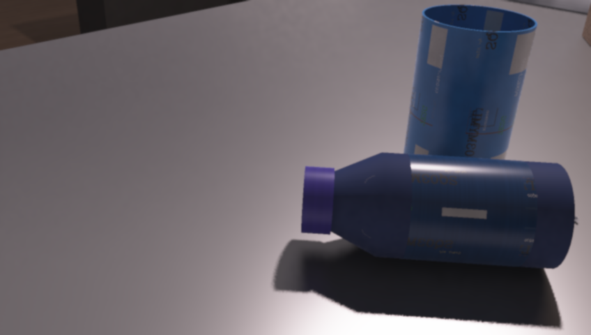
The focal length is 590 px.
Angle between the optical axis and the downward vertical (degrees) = 62
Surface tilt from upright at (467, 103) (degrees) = 0
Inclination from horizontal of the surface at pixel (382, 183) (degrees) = 42
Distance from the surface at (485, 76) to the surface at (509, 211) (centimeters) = 9
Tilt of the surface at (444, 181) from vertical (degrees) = 59
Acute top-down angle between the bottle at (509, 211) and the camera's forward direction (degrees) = 87
